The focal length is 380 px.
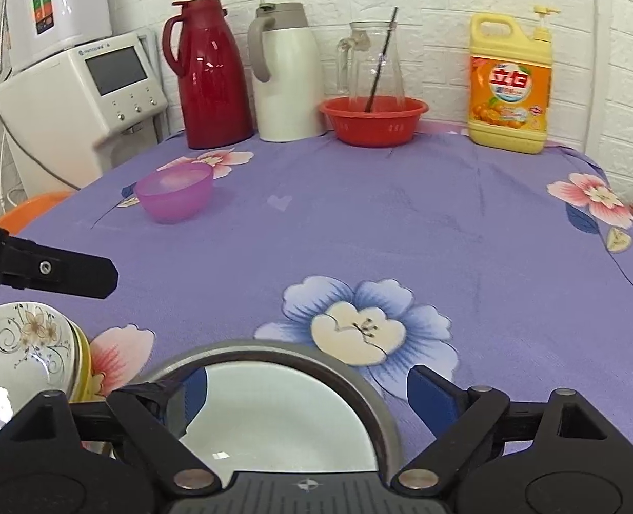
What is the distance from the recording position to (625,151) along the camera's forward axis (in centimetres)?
57.6

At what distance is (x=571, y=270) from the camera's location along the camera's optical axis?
29.3 cm

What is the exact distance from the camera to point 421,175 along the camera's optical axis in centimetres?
49.0

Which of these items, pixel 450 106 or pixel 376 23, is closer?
pixel 376 23

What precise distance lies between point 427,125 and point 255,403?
0.65 metres

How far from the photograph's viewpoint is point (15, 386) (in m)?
0.21

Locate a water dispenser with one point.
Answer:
(78, 94)

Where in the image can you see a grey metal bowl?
[375,402]

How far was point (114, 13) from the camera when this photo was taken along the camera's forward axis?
2.431 ft

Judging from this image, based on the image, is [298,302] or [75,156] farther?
[75,156]

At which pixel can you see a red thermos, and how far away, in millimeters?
[209, 75], 633 millimeters

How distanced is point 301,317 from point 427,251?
0.445 ft

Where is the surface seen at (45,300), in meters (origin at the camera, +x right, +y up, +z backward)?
(-0.276, -0.041, -0.318)

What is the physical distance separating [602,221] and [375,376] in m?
0.36

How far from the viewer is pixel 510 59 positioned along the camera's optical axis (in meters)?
0.50

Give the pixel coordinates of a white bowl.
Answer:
(279, 421)

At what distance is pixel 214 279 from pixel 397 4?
61.5 centimetres

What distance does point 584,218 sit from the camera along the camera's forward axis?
0.36 m

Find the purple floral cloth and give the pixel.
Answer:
[411,218]

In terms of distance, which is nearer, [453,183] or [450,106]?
[453,183]

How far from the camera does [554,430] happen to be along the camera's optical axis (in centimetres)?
6.4

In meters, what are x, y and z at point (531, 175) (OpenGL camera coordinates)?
(0.311, 0.122, -0.483)
